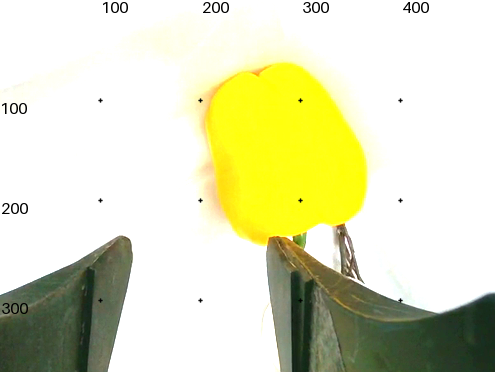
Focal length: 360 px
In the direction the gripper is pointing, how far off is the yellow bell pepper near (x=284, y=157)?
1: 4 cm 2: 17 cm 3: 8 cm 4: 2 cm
1
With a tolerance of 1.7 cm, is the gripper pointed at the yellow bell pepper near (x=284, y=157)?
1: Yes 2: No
2
